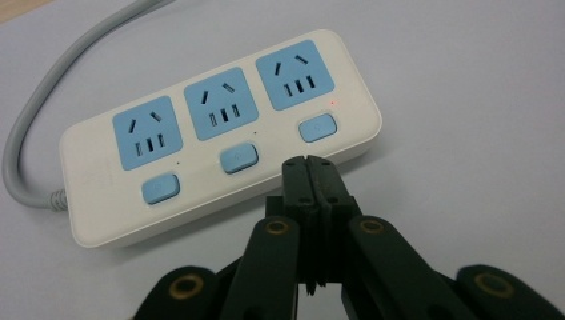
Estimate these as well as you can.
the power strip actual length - 16.3 centimetres
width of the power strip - 7.3 centimetres
